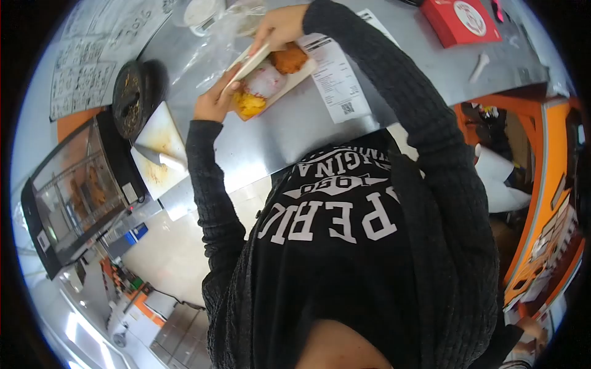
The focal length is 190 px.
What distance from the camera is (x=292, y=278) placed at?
154 mm

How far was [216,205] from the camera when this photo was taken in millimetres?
293

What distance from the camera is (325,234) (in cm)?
16.7

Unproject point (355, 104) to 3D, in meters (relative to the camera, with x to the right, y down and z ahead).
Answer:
(0.106, -0.167, 0.333)

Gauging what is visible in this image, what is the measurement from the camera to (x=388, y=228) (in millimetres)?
166

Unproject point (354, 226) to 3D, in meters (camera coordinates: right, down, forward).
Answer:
(0.053, 0.036, 0.181)

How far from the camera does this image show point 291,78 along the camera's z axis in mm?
333

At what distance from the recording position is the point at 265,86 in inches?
12.35

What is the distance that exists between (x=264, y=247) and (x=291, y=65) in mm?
312

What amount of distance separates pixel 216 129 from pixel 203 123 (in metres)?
0.026

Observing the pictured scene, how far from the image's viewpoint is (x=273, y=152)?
504 millimetres

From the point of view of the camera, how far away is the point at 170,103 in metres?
0.411

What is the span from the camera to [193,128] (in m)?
0.249

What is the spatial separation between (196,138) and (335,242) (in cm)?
24.2

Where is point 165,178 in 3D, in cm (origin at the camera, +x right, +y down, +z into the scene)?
(-47.3, -4.1, 53.4)
